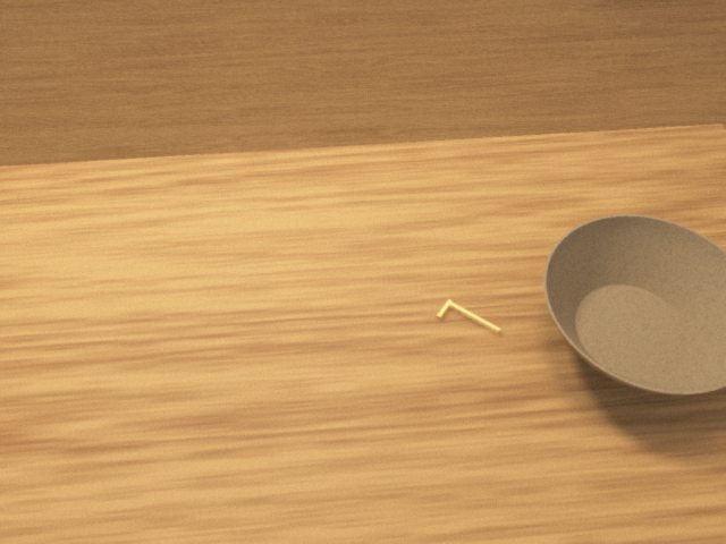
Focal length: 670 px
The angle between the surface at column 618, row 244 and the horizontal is 54 degrees.
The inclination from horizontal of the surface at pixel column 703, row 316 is 50 degrees.
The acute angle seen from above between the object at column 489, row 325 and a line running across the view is 34 degrees.
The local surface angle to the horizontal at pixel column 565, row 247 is 62 degrees.
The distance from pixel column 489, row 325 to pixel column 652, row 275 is 13.0 centimeters.
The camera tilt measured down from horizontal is 53 degrees.
